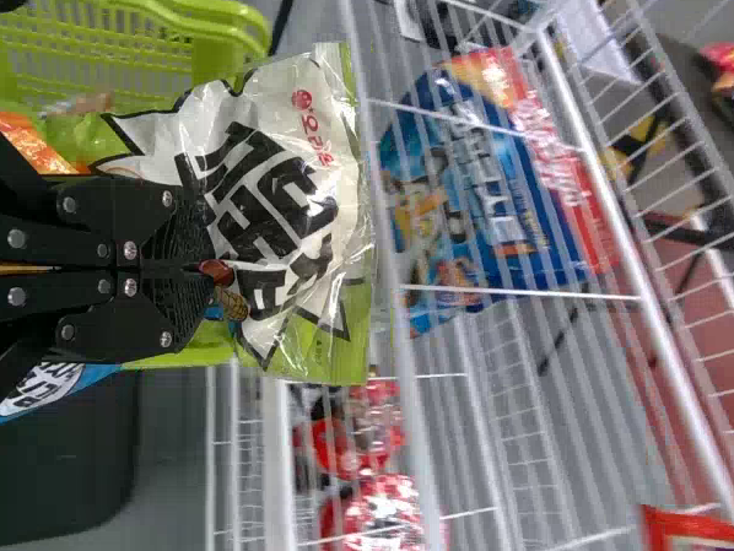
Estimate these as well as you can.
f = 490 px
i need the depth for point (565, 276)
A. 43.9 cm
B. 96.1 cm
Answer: A
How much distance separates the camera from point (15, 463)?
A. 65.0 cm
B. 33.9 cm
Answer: A
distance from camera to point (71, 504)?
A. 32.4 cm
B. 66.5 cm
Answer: B
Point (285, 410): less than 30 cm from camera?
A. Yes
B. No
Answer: B
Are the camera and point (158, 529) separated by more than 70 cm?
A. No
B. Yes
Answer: B
